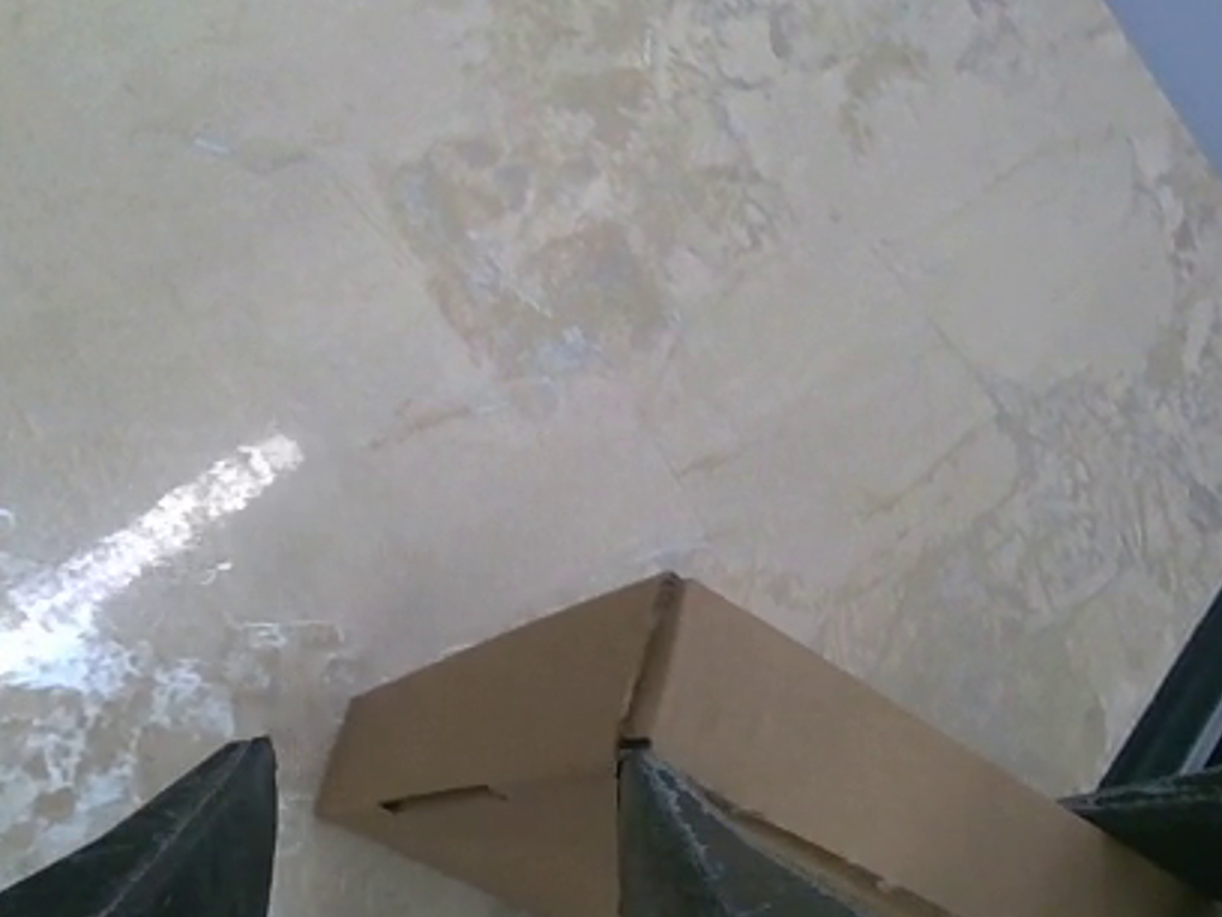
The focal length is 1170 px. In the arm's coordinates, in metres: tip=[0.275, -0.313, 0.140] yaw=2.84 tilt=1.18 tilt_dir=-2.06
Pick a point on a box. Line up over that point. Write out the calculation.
Box: at (471, 762)
Going straight down, the gripper lands at: (221, 840)
Gap right in the picture ≈ 0.025 m
Gap up in the picture ≈ 0.009 m
Picture right, in the arm's axes = (cos(yaw), sin(yaw)) = (cos(2.84), sin(2.84)) = (-0.955, 0.297)
Picture up, in the arm's axes = (-sin(yaw), cos(yaw)) = (-0.297, -0.955)
Move = gap right × picture right + gap up × picture up = 0.025 × (-0.955, 0.297) + 0.009 × (-0.297, -0.955) = (-0.027, -0.001) m
Target = tip + move = (0.275, -0.313) + (-0.027, -0.001) = (0.248, -0.314) m
Distance to move = √((-0.027)² + (-0.001)²) = 0.027 m
Lined up before moving (within 0.02 m)? 0.027 ≥ 0.02, so no
